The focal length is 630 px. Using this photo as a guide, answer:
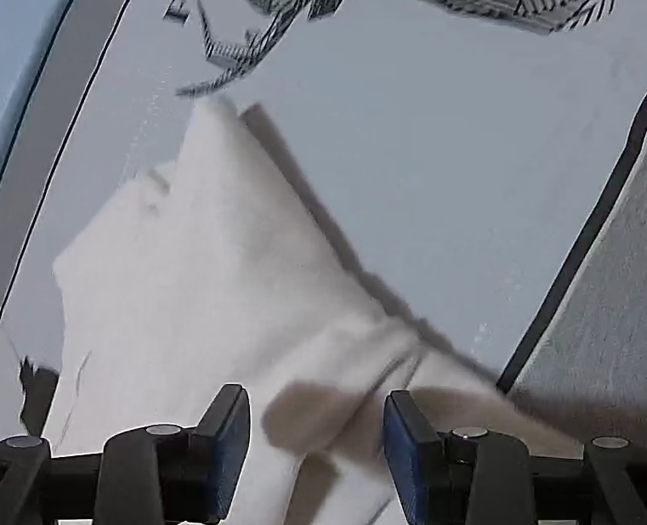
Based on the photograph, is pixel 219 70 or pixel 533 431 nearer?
pixel 533 431

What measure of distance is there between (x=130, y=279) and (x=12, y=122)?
9.64 inches

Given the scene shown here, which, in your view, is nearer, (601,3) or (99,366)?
(601,3)

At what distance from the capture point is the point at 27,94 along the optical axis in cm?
44.9

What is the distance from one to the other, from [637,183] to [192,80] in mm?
221

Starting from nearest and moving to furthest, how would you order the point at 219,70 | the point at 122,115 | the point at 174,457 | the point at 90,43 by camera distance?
the point at 174,457
the point at 219,70
the point at 122,115
the point at 90,43

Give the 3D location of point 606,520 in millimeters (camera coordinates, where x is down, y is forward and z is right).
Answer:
(34, 72, 37)

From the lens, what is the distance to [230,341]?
0.230 m

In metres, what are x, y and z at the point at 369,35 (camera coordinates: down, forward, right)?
(-0.088, 0.235, 0.018)

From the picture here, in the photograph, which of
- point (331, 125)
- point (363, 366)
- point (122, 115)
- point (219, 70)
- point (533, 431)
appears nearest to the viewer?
point (533, 431)

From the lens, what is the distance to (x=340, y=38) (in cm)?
24.5

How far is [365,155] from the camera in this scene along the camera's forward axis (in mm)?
226

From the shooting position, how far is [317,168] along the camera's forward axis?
24.0 cm

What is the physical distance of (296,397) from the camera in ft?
0.678

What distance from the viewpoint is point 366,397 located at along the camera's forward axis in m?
0.194

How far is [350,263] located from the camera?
0.727 feet

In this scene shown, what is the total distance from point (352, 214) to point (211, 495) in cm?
14.2

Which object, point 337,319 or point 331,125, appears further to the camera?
point 331,125

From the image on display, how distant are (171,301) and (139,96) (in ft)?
0.442

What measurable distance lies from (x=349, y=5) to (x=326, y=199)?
0.083 m

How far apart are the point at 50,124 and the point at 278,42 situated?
0.221 meters

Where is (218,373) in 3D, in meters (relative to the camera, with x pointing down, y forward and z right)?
(0.040, 0.226, -0.038)

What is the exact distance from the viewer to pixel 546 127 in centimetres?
18.2
